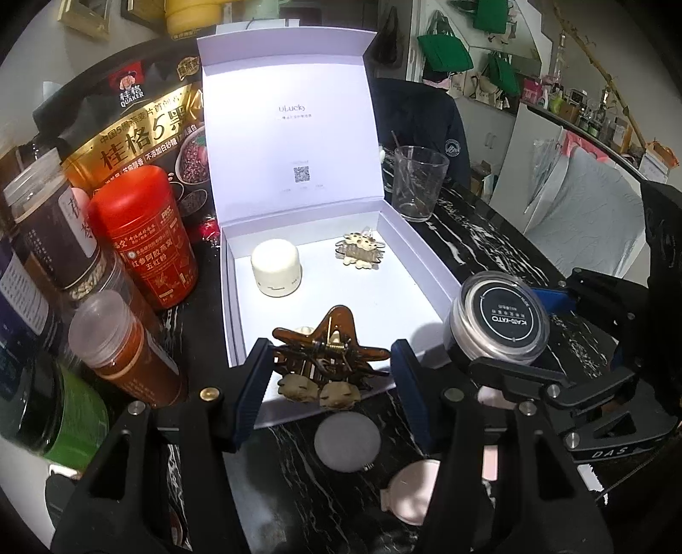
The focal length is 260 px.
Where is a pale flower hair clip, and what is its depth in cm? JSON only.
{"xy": [361, 252], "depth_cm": 31.3}
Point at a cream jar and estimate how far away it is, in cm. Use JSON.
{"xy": [276, 266], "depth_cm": 26.5}
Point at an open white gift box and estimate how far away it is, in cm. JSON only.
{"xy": [420, 277], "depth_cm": 30.6}
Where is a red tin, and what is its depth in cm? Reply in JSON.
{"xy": [143, 235], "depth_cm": 20.2}
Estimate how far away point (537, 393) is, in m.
0.083
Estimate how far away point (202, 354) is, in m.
0.240
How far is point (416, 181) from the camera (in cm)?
36.2
